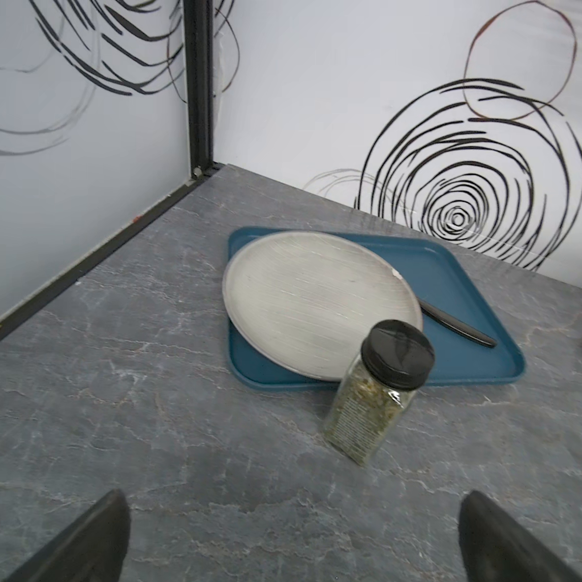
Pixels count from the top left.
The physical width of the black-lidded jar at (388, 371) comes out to 40 mm.
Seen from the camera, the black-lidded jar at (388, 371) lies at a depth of 194 mm.
